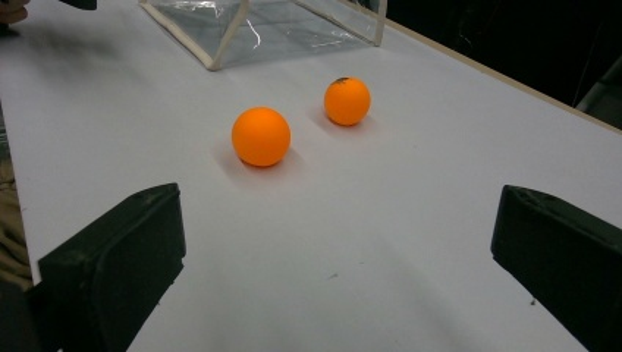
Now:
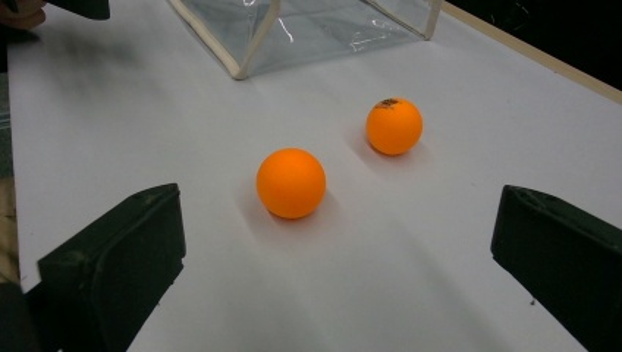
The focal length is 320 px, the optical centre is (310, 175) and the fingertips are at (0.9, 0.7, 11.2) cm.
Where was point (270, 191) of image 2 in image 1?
[243, 139]
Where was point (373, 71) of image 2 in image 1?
[331, 67]
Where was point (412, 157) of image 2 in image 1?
[364, 127]
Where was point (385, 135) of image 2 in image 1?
[339, 106]
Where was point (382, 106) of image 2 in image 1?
[336, 82]
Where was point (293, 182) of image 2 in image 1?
[263, 131]
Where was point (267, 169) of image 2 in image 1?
[241, 122]
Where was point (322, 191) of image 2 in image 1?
[287, 141]
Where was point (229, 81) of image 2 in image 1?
[204, 72]
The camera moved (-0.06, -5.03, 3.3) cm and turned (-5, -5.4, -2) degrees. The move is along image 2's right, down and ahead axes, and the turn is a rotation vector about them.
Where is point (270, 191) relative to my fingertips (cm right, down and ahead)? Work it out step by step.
Same point in image 1: (243, 139)
Lens distortion: small
With the camera's turn undone = (243, 139) rotated by (5, 5.4, 2) degrees = (275, 109)
Disparity in y = 109 − 191 = -82 px
Pixels from centre = 109 − 175 = -66 px
Depth = (focal length × move down − pixels from centre × move ahead) / disparity = (320 × (-5.03) − (-66) × 3.3) / (-82) = (-1609.6 − (-217.8)) / (-82) = -1391.8 / (-82) = 17.0 cm
Right of the camera = (x − centre x) × depth / focal length = (270 − 310) × 17.0 / 320 = -2.1 cm
Down from the camera = (y − centre y) × depth / focal length = (191 − 175) × 17.0 / 320 = 0.8 cm
From the fingertips = (right, down, depth) − fingertips = (-2.1, 0.8, 17.0) − (0.9, 0.7, 11.2) = (-3.0, 0.1, 5.8) cm
Between the fingers? no
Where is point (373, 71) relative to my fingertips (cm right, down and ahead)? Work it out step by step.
Same point in image 1: (331, 67)
Lens distortion: small
With the camera's turn undone = (331, 67) rotated by (5, 5.4, 2) degrees = (367, 35)
Disparity in y = 35 − 71 = -36 px
Pixels from centre = 35 − 175 = -140 px
Depth = (focal length × move down − pixels from centre × move ahead) / disparity = (320 × (-5.03) − (-140) × 3.3) / (-36) = (-1609.6 − (-462)) / (-36) = -1147.6 / (-36) = 31.9 cm
Right of the camera = (x − centre x) × depth / focal length = (373 − 310) × 31.9 / 320 = 6.3 cm
Down from the camera = (y − centre y) × depth / focal length = (71 − 175) × 31.9 / 320 = -10.4 cm
From the fingertips = (right, down, depth) − fingertips = (6.3, -10.4, 31.9) − (0.9, 0.7, 11.2) = (5.4, -11.1, 20.7) cm
Between the fingers? no
